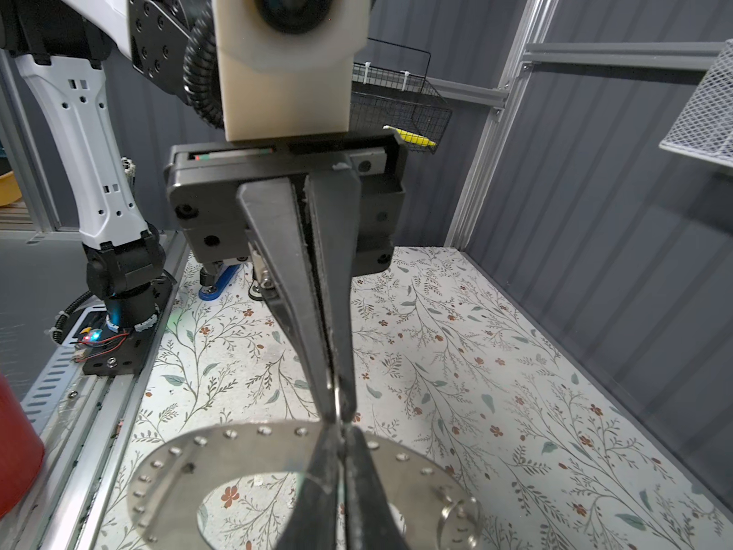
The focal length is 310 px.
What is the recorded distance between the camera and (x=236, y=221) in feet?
0.402

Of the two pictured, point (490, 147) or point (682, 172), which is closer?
point (682, 172)

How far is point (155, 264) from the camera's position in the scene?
0.418 metres

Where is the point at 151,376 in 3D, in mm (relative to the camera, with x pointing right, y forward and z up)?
(-295, 403, -130)

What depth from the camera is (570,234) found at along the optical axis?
0.651 m

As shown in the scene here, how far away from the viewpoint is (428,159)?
31.84 inches

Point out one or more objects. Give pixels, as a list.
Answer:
- flat grey metal keyring (252, 453)

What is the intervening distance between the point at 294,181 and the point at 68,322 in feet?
1.785

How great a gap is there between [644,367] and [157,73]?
0.736 metres

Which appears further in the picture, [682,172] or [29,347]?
[682,172]

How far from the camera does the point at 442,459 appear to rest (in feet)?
1.322

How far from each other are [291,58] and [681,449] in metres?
0.707

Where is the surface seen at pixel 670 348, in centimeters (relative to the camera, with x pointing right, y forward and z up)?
(45.8, 51.0, -10.3)

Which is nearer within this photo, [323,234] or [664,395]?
[323,234]

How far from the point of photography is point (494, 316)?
681 millimetres

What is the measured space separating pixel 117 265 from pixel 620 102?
32.56 inches

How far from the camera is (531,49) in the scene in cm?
69.5

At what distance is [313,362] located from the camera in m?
0.097
